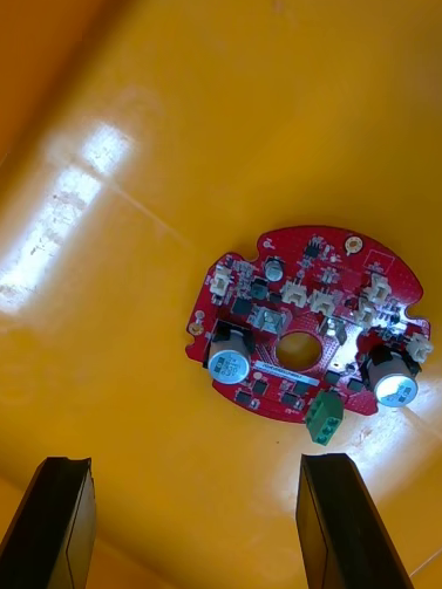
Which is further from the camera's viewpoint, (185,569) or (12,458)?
(185,569)

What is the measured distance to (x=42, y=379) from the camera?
206 millimetres

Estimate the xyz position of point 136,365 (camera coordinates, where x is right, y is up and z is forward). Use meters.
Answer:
(-0.037, -0.031, 0.203)

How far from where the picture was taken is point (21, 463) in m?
0.222

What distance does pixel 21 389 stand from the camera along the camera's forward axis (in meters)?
0.208

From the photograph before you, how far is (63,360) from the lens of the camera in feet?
0.665

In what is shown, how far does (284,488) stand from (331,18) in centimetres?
20.2

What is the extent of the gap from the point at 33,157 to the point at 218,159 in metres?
0.072

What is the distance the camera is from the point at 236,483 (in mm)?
225

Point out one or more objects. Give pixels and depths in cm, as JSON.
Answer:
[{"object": "circuit board", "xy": [306, 334], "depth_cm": 19.2}]

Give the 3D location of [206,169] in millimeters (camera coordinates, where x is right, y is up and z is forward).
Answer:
(-5, 48, 174)

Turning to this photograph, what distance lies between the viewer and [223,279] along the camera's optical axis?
6.78 inches

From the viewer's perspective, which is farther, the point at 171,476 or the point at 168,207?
the point at 171,476

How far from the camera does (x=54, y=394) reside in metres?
0.209

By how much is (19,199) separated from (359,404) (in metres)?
0.165

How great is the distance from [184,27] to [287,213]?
0.079m

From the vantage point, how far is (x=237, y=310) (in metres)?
0.183

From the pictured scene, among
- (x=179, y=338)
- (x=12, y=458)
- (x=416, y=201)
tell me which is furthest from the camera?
(x=12, y=458)
